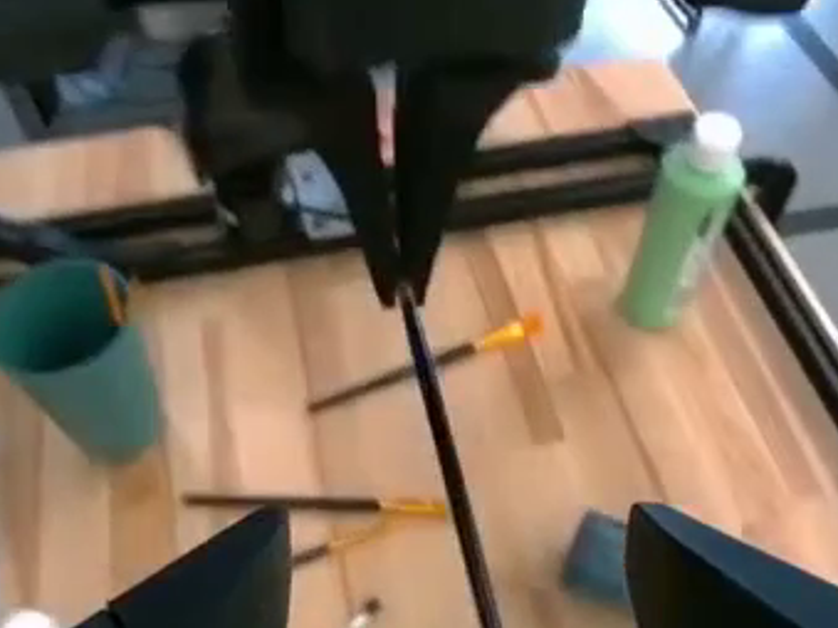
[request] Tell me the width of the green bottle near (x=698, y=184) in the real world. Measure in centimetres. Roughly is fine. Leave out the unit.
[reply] 5
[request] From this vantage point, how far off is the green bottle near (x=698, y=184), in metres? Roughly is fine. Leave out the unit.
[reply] 0.49
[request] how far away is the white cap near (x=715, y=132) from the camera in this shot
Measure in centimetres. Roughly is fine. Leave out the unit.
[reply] 47
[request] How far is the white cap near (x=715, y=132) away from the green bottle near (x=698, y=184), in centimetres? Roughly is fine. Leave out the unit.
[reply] 3
